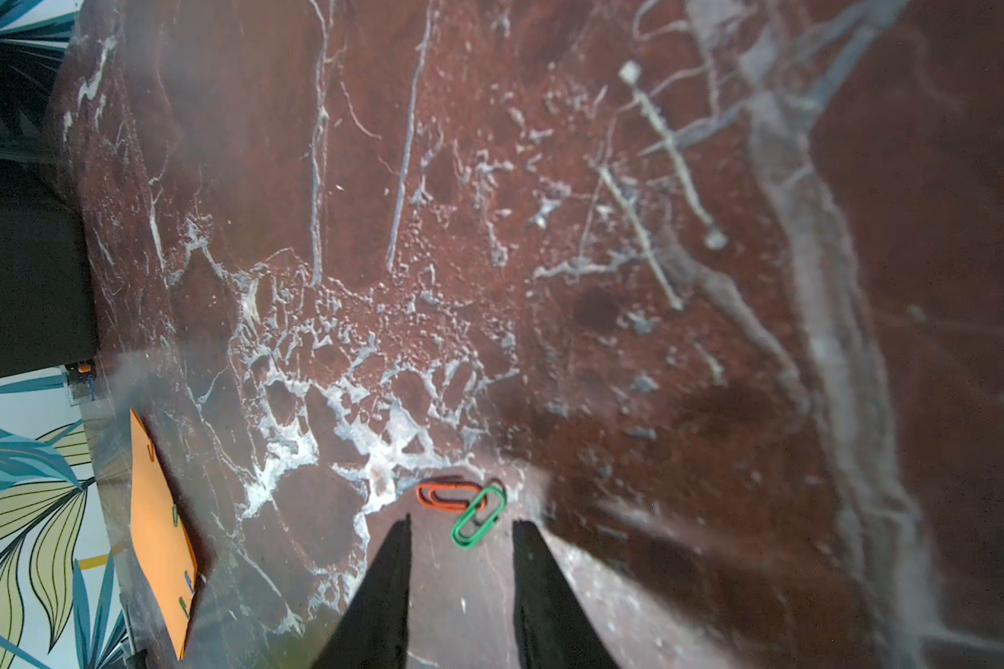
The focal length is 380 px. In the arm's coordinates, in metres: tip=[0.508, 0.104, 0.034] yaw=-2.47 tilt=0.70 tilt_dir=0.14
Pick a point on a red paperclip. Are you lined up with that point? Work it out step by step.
Red paperclip: pixel (442, 494)
Going straight down, the gripper lands at: (497, 506)
Offset right in the image ≈ -0.021 m
Offset up in the image ≈ -0.004 m
Image right, in the arm's axes = (cos(yaw), sin(yaw)) = (cos(-2.47), sin(-2.47)) = (-0.783, -0.622)
Image up, in the arm's axes = (-sin(yaw), cos(yaw)) = (0.622, -0.783)
Move = offset right × image right + offset up × image up = -0.021 × (-0.783, -0.622) + (-0.004) × (0.622, -0.783) = (0.014, 0.016) m
New position = tip + move = (0.508, 0.104) + (0.014, 0.016) = (0.522, 0.120) m
Distance to move = √(0.014² + 0.016²) = 0.021 m
Lined up (within 0.02 m)? 0.021 ≥ 0.02, so no
